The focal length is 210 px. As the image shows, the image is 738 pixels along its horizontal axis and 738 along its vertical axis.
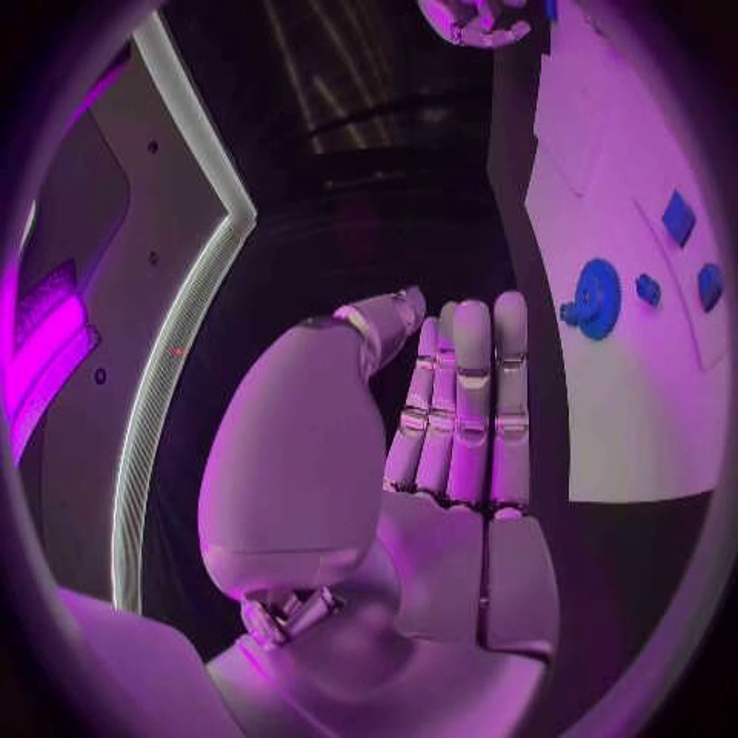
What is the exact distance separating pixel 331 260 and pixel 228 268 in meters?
0.942

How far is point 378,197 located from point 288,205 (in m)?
0.767

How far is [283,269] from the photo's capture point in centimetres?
108.0

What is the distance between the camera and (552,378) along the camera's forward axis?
222 mm

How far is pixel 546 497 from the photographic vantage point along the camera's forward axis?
20.1 cm

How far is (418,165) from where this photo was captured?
3.407 ft

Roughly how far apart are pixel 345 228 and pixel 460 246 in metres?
0.627

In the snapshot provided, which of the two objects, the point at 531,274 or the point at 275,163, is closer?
the point at 531,274

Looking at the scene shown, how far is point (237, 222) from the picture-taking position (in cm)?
130.7

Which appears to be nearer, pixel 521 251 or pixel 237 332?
pixel 521 251

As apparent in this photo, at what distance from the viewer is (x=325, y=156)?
1.126 meters

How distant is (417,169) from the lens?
3.485 ft

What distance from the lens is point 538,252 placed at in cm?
25.0

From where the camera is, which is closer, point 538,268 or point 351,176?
point 538,268

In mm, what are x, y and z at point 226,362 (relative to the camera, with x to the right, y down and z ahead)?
(-789, -30, 971)

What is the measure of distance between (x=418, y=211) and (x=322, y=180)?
78.3 centimetres

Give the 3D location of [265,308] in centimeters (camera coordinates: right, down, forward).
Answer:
(-57.2, -26.1, 101.4)
